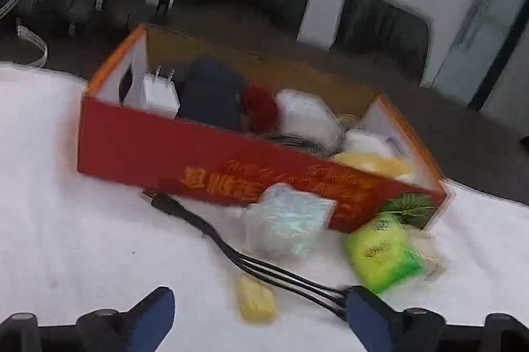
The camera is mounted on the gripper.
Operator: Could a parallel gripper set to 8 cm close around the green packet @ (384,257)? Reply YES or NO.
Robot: YES
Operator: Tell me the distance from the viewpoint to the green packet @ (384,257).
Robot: 28.9 cm
